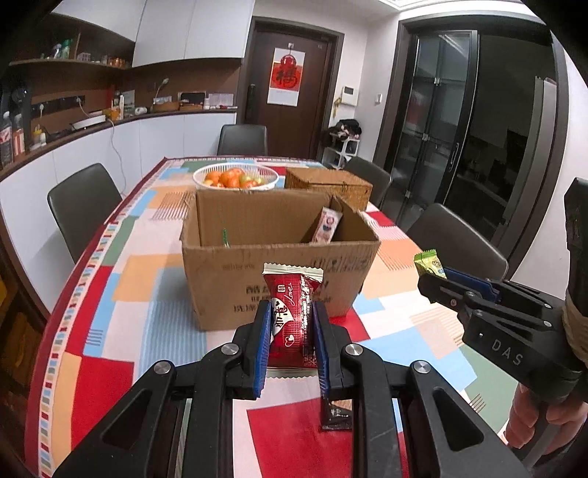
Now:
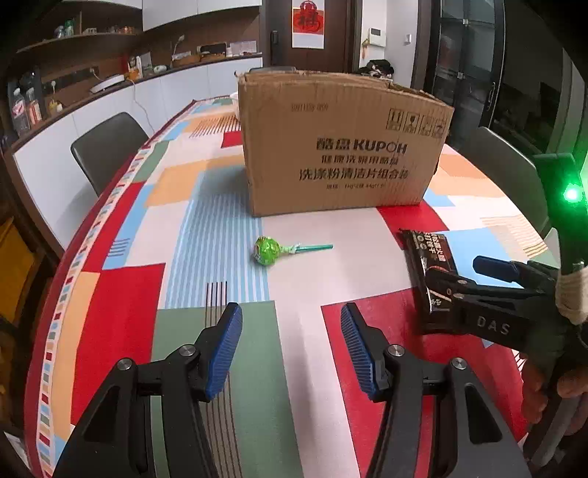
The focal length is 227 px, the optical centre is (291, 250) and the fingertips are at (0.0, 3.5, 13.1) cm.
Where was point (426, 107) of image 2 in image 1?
[349, 250]
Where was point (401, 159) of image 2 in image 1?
[324, 291]
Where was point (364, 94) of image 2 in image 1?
[286, 252]
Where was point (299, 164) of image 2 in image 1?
[233, 302]
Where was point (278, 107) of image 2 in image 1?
[212, 267]
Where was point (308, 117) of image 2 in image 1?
[237, 273]
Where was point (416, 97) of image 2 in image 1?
[339, 244]
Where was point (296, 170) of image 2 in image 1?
[231, 306]
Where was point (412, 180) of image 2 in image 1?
[336, 301]
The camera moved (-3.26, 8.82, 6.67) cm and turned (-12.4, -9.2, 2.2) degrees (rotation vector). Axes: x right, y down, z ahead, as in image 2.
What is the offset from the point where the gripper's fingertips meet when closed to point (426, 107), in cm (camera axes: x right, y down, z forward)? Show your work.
Same point in image 1: (349, 250)
Lens distortion: too large to triangulate
Depth by eye ≈ 16.3 cm
Right of the camera ≈ 13.5 cm
Down from the camera ≈ -14.4 cm
From the fingertips = (right, down, depth) − fingertips = (13.5, -14.4, 16.3) − (0.0, 3.5, 13.1) = (13.5, -17.9, 3.2) cm
If I closed now, would that point be between the fingertips? no
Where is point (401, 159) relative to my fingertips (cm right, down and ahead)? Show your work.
Same point in image 1: (324, 291)
Lens distortion: too large to triangulate
Depth by eye ≈ 21.3 cm
Right of the camera ≈ 12.1 cm
Down from the camera ≈ -10.0 cm
From the fingertips = (right, down, depth) − fingertips = (12.1, -10.0, 21.3) − (0.0, 3.5, 13.1) = (12.1, -13.5, 8.2) cm
If I closed now, would that point be between the fingertips? no
